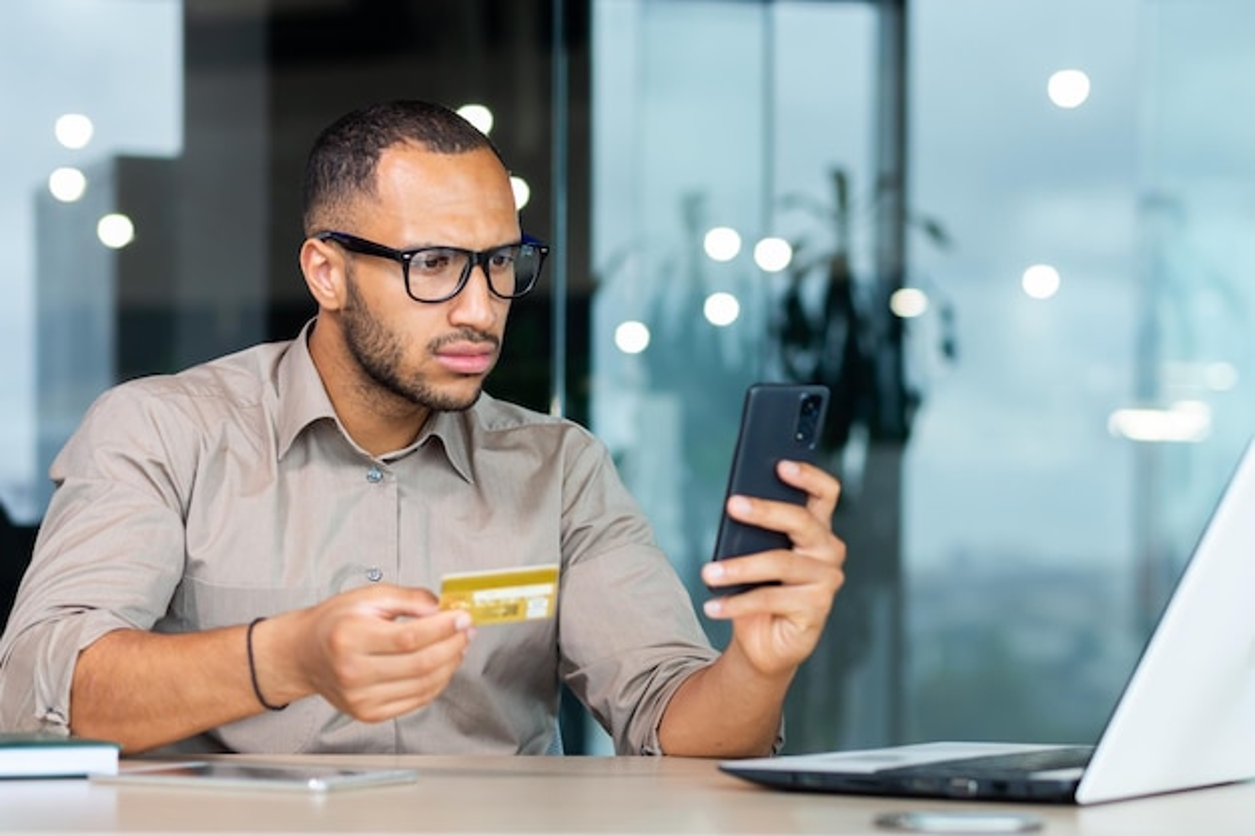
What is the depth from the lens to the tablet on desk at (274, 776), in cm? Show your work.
Opposite edges: (120, 770), (410, 782)
True size across the line of sight: about 14.5 cm
Size in the image = sqrt((410 - 120)^2 + (782 - 770)^2) = 290 px
Focal length: about 3210 px
Distance = focal length * true size / size in the image = 3210 * 14.5 / 290 = 160.5 cm
